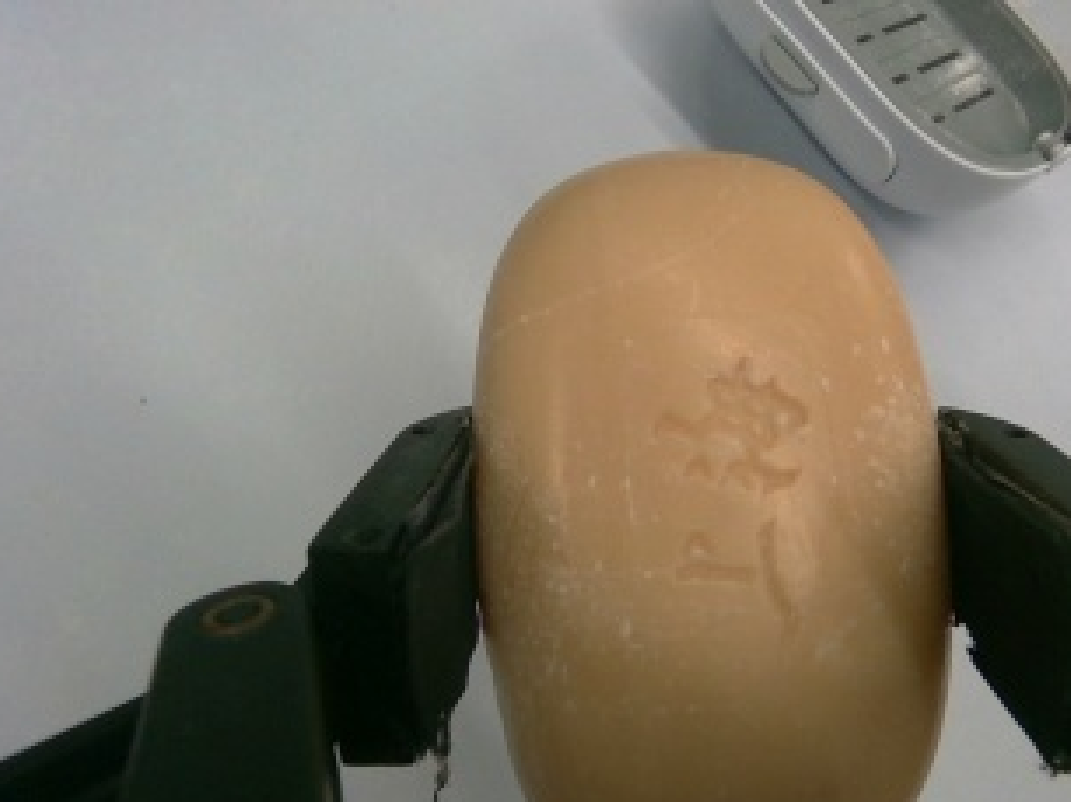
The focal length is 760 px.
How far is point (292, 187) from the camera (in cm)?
22.1
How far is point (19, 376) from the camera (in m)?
0.196
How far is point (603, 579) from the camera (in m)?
0.076
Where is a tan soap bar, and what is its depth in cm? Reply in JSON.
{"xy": [712, 520], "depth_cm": 7.6}
